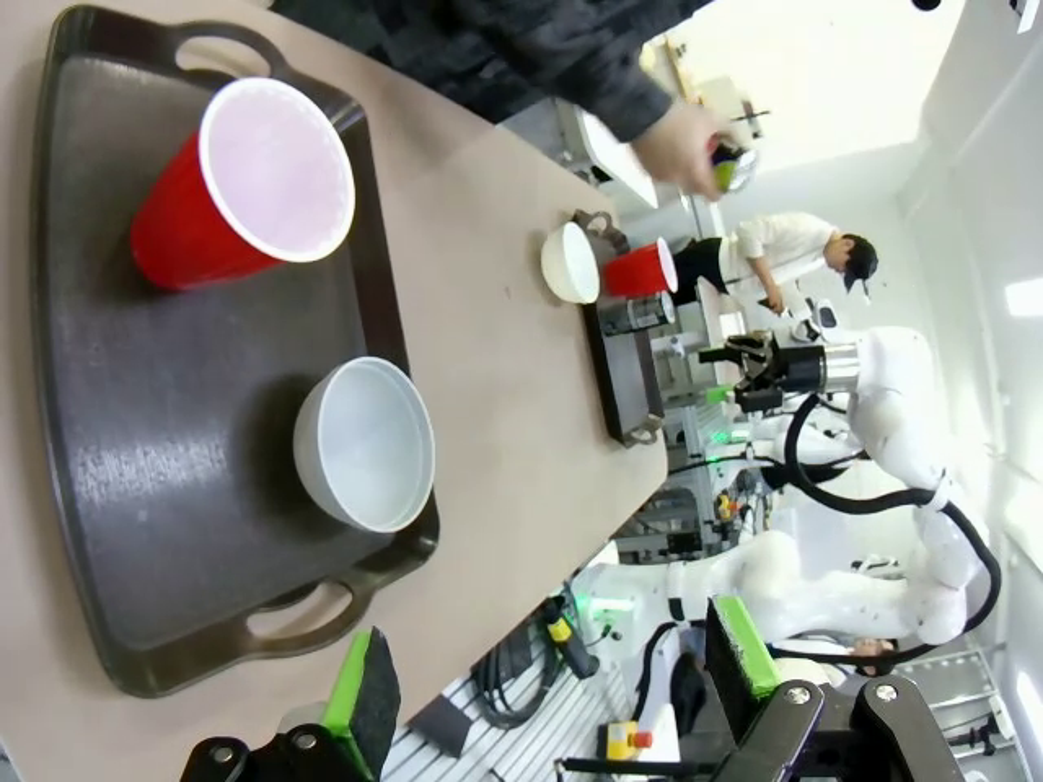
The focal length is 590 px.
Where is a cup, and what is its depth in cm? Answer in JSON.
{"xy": [246, 180], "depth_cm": 29.6}
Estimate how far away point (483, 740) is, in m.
0.755
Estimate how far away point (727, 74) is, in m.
4.347
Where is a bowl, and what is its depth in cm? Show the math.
Position in the image: (365, 442)
Edge pixels: (363, 357), (363, 530)
Apparent size = 530 − 357 = 173 px
Physical size ≈ 11.7 cm
Distance = focal length × physical size ÷ apparent size = 590 × 11.7 ÷ 173 = 39.9 cm
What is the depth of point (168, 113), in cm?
31.3
